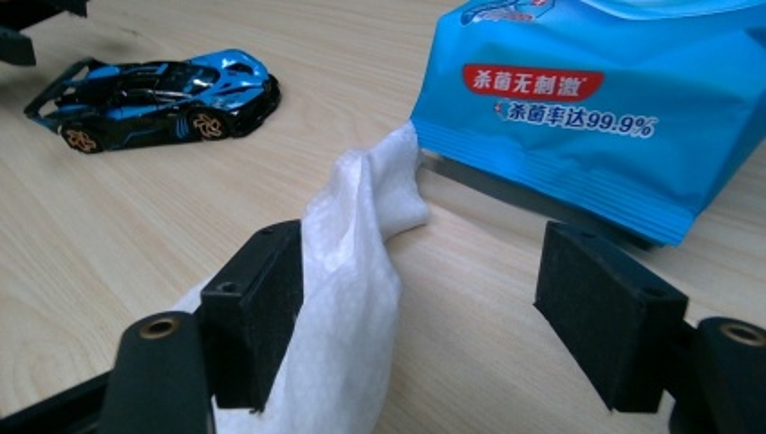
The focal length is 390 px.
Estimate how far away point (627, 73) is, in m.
0.117
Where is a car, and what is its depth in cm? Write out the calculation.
Position in the image: (125, 105)
Edges: (26, 112), (279, 86)
Size in the image = √((279 − 26)² + (112 − 86)²) = 254 px
True size ≈ 15.6 cm
Distance = focal length × true size / size in the image = 390 × 15.6 / 254 = 24.0 cm
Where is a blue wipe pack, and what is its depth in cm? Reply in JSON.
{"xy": [591, 96], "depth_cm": 12.6}
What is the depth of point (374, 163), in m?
0.156
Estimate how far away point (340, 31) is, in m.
0.311
